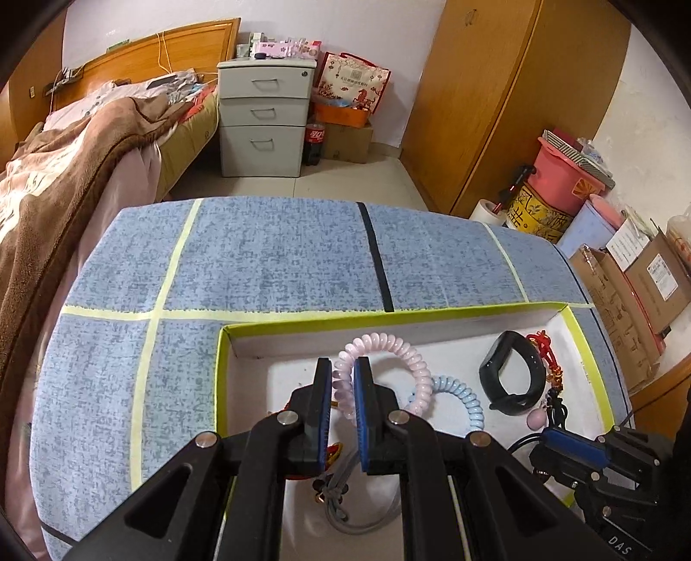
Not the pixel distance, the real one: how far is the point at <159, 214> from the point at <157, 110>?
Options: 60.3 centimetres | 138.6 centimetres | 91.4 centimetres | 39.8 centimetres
91.4 centimetres
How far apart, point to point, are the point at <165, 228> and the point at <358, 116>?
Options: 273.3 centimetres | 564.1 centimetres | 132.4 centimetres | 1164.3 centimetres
132.4 centimetres
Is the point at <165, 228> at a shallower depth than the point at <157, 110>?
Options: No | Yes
Yes
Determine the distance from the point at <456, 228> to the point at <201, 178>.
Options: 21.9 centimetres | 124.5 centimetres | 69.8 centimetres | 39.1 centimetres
124.5 centimetres
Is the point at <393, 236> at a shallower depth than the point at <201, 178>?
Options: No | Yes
Yes
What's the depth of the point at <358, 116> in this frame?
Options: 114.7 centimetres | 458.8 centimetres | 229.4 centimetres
114.7 centimetres
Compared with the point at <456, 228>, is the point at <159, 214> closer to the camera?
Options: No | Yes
Yes
